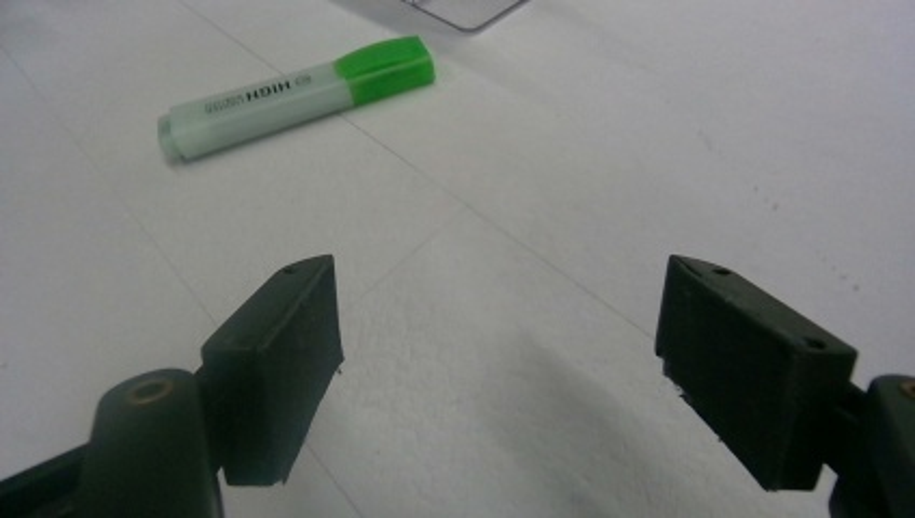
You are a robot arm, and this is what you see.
(1) The highlighter: how long, in cm?
Solution: Roughly 11.9cm.
(2) Before the grasp: does the highlighter fit within a 4cm grip aperture? (yes/no)
Solution: Yes
(3) At what distance from the camera does the highlighter appear, in cm?
Solution: Estimated at 19.5cm.
